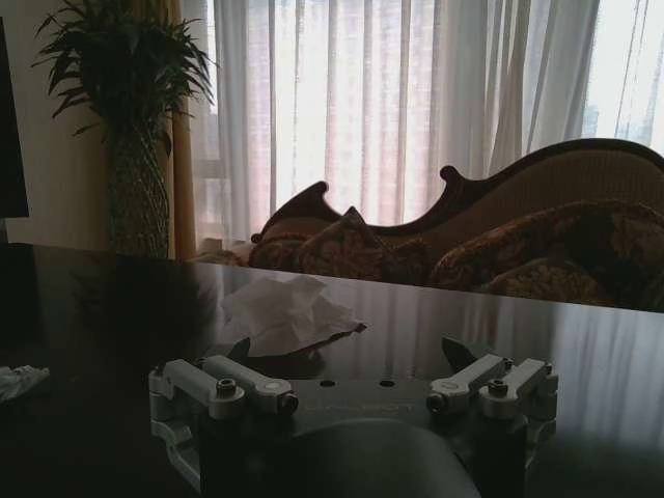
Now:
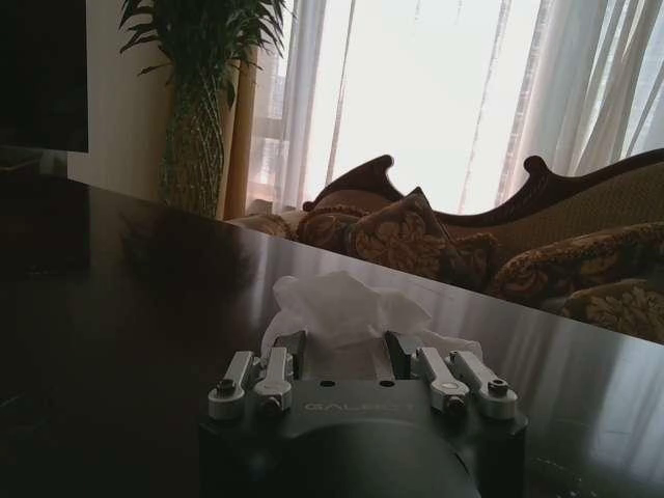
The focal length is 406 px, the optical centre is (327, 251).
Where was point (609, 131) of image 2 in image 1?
[508, 136]
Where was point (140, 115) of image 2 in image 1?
[78, 173]
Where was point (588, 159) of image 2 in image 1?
[496, 162]
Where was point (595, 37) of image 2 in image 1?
[482, 60]
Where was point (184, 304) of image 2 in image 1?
[164, 318]
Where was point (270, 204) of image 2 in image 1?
[220, 241]
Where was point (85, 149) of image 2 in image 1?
[25, 214]
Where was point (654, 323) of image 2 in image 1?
[558, 292]
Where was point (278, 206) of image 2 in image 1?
[228, 242]
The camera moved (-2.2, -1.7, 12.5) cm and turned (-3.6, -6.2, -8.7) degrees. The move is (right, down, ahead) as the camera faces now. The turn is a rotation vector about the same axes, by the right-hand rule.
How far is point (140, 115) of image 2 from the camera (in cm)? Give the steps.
Match in image 1: (78, 173)
Lens distortion: small
Without the rotation = (78, 173) rotated by (3.6, 6.2, 8.7) degrees = (147, 119)
Parallax in x = 147 − 140 = 7 px, too small to triangulate
Depth ≈ 248.9 cm
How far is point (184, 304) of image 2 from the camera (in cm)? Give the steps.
Match in image 1: (164, 318)
Lens distortion: small
Without the rotation = (164, 318) rotated by (3.6, 6.2, 8.7) degrees = (208, 269)
Parallax in y = 269 − 304 = -35 px
Pixels from centre = 269 − 251 = 18 px
Depth = (focal length × move down − pixels from centre × move ahead) / parallax = (406 × (-1.7) − 18 × 12.5) / (-35) = (-690.2 − 225) / (-35) = -915.2 / (-35) = 26.1 cm
